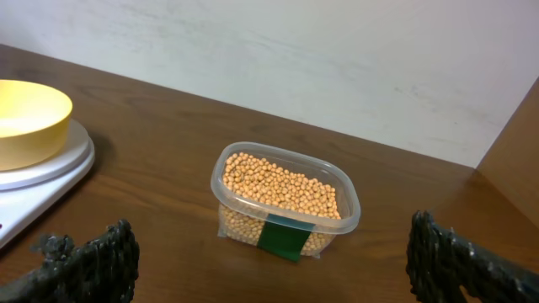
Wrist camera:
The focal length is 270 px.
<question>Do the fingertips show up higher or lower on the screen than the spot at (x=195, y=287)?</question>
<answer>higher</answer>
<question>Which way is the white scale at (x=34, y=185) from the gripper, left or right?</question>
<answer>left</answer>
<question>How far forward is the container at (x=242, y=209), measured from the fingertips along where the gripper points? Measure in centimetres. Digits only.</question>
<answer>13.4</answer>
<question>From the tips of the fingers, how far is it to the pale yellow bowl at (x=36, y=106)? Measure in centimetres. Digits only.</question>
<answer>34.2</answer>
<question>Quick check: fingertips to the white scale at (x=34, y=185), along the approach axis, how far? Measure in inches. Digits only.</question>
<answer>6.0</answer>
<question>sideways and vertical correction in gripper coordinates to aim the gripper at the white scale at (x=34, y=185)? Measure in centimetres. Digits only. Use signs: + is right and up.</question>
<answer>[-22.7, -7.0]</answer>
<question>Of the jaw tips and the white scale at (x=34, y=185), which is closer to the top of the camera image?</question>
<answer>the white scale at (x=34, y=185)</answer>
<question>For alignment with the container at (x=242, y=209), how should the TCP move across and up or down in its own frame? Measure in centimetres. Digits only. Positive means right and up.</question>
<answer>[-2.4, -8.3]</answer>
